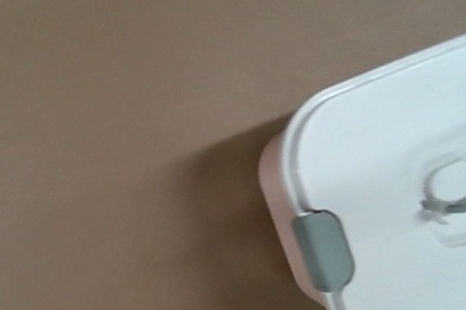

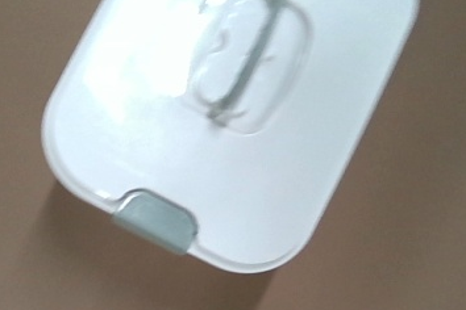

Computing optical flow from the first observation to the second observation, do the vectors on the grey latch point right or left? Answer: left
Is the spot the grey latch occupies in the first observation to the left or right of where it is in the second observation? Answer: right
